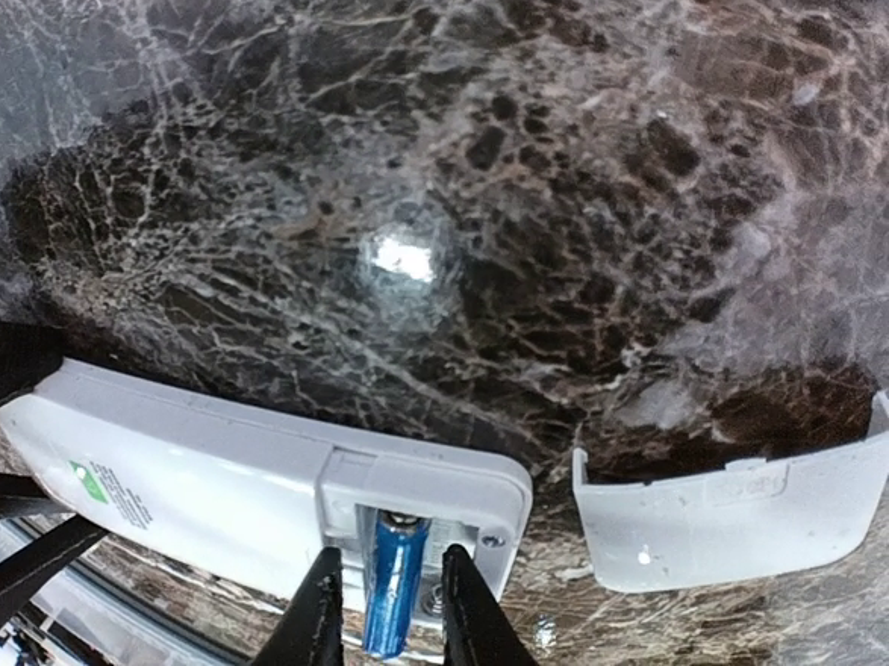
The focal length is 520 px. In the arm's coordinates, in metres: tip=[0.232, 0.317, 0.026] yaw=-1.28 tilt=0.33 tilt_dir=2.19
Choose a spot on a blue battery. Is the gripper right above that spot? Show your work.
Blue battery: pixel (396, 556)
Going straight down, the gripper lands at: (392, 566)
Error right in the image ≈ 0.000 m
Error up in the image ≈ 0.005 m
Image right, in the arm's axes = (cos(yaw), sin(yaw)) = (cos(-1.28), sin(-1.28)) = (0.287, -0.958)
Image up, in the arm's axes = (-sin(yaw), cos(yaw)) = (0.958, 0.287)
Move = error right × image right + error up × image up = 0.000 × (0.287, -0.958) + 0.005 × (0.958, 0.287) = (0.005, 0.001) m
New position = tip + move = (0.232, 0.317) + (0.005, 0.001) = (0.237, 0.318) m
Distance to move = √(0.005² + 0.001²) = 0.005 m
Lined up (within 0.02 m)? 0.005 < 0.02, so yes
